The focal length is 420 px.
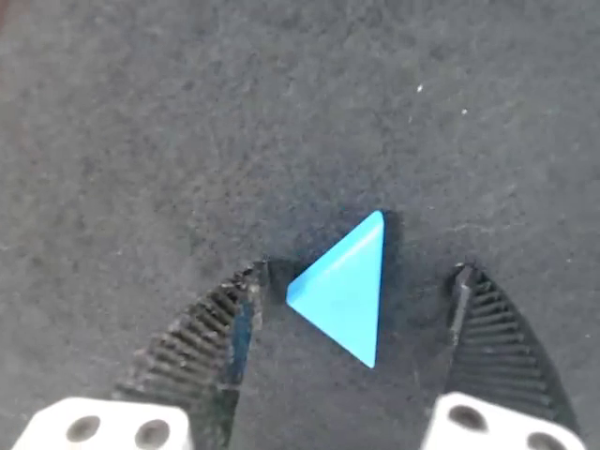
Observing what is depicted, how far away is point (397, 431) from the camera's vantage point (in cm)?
15.5

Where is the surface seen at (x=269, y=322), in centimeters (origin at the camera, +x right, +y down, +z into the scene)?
(-0.8, 3.3, 13.3)

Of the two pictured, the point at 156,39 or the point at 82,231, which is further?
the point at 82,231

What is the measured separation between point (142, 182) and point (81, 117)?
2.1 centimetres

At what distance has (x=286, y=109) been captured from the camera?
3.97 inches

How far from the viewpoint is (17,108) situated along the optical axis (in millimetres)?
104

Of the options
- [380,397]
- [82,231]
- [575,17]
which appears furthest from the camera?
[380,397]

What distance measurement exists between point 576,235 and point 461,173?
0.037 metres

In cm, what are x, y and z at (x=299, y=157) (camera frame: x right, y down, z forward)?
(0.1, -1.5, 10.6)

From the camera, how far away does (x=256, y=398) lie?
15.1 cm

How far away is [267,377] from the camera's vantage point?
145 millimetres

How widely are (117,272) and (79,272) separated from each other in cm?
1.2

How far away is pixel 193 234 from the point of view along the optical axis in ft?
0.390

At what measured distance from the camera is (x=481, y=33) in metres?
0.091

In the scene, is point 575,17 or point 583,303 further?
point 583,303

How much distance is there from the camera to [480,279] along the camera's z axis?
11.4 centimetres

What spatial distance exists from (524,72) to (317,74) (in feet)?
0.150

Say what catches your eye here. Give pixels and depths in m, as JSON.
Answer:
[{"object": "black cloth", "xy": [187, 113], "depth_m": 0.103}, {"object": "light blue triangle", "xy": [343, 289], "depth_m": 0.117}]
